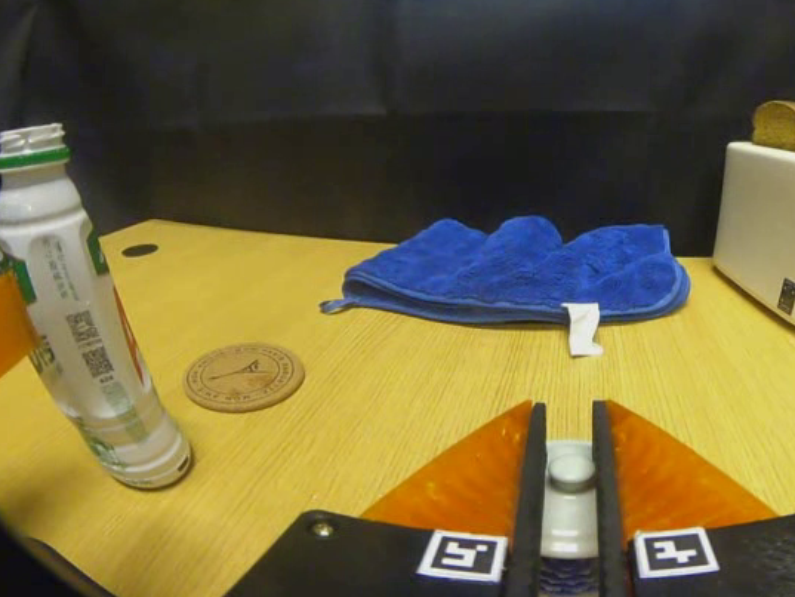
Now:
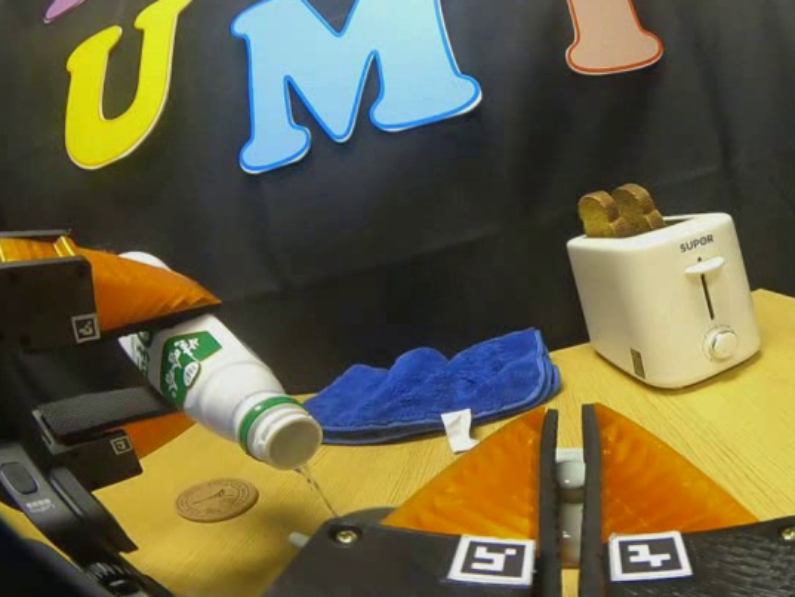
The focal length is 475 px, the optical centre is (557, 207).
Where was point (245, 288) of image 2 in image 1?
[343, 105]
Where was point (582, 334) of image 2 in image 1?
[705, 249]
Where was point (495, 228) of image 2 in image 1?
[649, 110]
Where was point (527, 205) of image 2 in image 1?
[692, 92]
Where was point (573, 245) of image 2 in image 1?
[739, 149]
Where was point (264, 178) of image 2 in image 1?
out of view
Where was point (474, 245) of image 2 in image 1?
[621, 121]
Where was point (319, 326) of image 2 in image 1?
[415, 168]
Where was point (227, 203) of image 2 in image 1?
[351, 10]
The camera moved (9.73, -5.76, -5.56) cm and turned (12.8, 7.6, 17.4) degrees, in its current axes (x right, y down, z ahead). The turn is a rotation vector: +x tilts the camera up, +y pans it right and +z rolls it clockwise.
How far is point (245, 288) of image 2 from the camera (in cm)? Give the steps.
Same point in image 1: (343, 105)
Lens distortion: too large to triangulate
Depth by eye ≈ 59.1 cm
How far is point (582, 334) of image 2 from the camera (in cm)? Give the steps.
Same point in image 1: (705, 249)
Lens distortion: too large to triangulate
Depth by eye ≈ 66.1 cm
